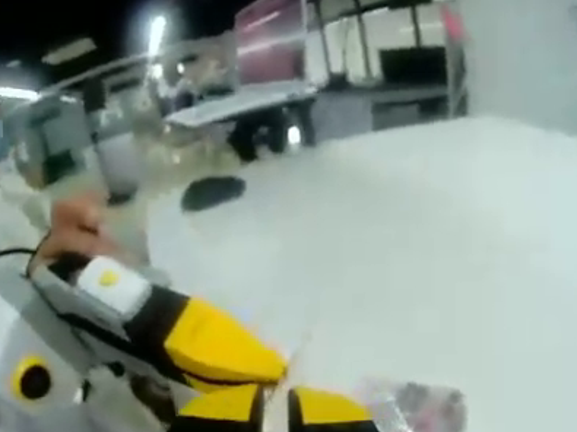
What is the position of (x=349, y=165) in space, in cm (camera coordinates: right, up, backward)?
(10.7, 8.9, -53.1)

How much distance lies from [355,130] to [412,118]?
0.504m

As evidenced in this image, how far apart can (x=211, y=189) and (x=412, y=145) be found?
1.382ft

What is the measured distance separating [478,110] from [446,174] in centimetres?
245.1

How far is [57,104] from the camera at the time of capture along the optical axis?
3.209m

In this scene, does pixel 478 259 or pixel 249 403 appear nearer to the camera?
pixel 249 403

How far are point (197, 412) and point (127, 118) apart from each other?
4799mm

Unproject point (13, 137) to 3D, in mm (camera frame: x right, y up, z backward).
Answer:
(-3822, 1247, -2999)

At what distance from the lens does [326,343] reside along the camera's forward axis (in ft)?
0.638

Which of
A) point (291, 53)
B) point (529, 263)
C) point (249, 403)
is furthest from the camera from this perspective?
point (291, 53)

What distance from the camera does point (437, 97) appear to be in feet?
7.729

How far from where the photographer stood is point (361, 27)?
145.12 inches

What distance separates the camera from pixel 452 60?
2181mm

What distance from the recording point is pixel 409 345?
181mm

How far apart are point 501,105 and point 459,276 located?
2.663 meters

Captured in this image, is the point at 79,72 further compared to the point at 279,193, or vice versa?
the point at 79,72

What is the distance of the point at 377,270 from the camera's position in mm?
259

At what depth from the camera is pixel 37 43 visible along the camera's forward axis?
2.464m

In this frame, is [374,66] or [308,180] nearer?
[308,180]

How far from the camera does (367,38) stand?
3709 millimetres

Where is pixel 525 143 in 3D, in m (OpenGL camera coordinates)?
(0.597, 0.198, -0.601)

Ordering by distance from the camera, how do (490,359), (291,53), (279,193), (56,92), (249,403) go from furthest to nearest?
(56,92)
(291,53)
(279,193)
(490,359)
(249,403)

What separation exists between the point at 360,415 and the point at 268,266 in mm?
213
